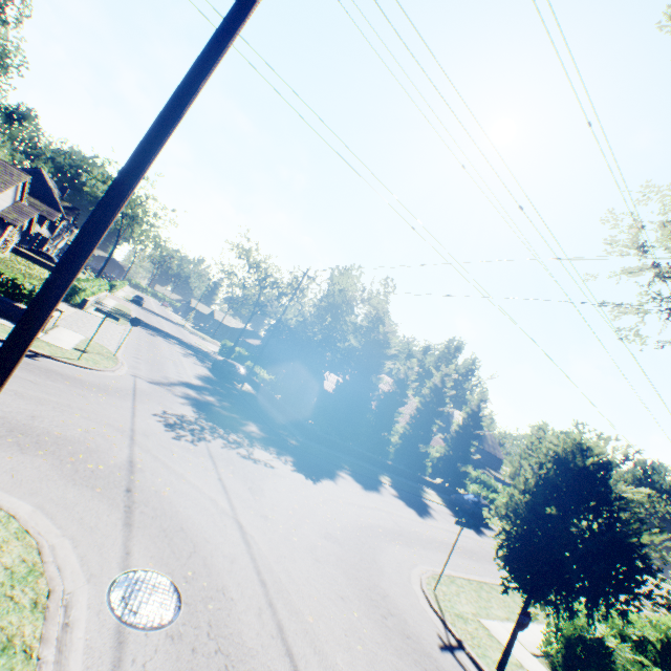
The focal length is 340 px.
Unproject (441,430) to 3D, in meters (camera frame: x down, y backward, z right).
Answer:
(17.86, -63.16, 20.03)

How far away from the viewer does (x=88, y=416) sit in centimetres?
991

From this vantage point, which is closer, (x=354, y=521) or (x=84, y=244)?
(x=84, y=244)

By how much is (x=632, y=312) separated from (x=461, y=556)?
13.0 metres

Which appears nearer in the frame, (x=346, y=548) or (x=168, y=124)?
(x=168, y=124)

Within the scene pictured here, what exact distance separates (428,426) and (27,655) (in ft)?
95.3

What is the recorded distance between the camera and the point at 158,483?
8422mm

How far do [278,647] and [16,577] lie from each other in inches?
158

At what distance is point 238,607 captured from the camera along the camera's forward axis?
5973 mm

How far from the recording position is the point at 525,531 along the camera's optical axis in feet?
28.5

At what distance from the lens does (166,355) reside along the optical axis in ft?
85.6

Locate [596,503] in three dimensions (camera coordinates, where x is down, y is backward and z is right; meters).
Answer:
(4.34, -8.65, 6.72)

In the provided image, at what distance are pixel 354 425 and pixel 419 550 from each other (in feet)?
39.3

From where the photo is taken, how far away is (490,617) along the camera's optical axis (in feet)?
35.3

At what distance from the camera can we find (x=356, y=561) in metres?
9.90

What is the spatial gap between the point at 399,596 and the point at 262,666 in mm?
5474

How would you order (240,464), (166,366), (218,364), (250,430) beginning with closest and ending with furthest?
(240,464)
(250,430)
(166,366)
(218,364)

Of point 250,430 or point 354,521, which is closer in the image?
point 354,521

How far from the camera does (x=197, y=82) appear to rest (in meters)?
3.90

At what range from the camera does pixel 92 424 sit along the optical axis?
31.6 ft

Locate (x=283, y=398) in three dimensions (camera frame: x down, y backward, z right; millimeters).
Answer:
(5551, -29359, -4542)

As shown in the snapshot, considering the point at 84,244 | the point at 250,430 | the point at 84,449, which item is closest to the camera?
the point at 84,244

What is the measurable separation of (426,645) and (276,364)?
52524mm
